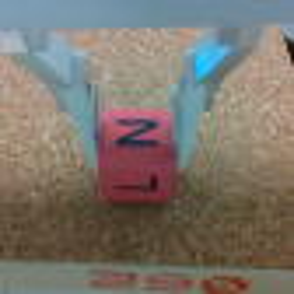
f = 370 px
Side to side, the width of the pink cube is about 3.3 centimetres.
From the viewpoint of this photo, the pink cube is 16.7 centimetres away.
